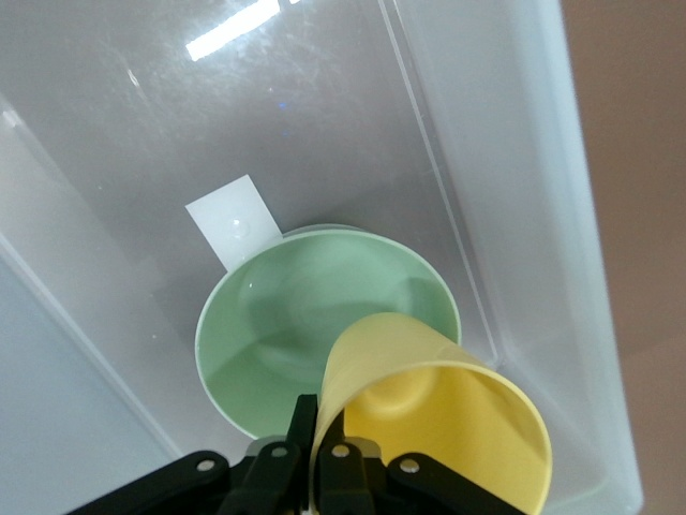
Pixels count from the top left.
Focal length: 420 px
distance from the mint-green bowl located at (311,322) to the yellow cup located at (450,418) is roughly 9 cm
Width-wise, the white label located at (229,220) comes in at 4 cm.
